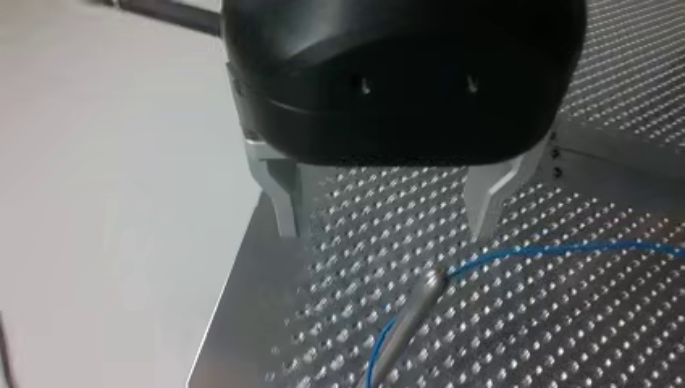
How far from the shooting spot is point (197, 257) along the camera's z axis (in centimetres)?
37.4

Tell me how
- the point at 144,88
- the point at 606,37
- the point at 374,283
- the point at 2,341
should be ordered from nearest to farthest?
the point at 2,341 → the point at 374,283 → the point at 144,88 → the point at 606,37

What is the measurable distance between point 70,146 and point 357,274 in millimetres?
269

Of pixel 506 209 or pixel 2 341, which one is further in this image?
pixel 506 209

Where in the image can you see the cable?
[556,248]

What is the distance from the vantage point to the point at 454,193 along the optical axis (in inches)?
18.50

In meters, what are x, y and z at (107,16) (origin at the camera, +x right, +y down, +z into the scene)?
(-0.277, -0.221, 0.567)

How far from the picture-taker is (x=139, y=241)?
1.225ft

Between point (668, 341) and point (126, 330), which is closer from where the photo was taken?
point (126, 330)

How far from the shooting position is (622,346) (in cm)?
39.9

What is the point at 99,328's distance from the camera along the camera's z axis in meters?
0.326

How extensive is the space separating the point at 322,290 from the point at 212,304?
81mm

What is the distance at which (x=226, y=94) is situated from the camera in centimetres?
52.0

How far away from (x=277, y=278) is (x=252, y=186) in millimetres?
102

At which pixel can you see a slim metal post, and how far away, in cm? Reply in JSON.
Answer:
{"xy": [411, 316], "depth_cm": 23.4}

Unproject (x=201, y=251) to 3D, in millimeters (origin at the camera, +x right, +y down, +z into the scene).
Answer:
(-113, 32, 379)

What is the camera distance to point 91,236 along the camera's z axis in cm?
36.8

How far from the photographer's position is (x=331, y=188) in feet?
1.449

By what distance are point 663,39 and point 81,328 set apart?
2.890ft
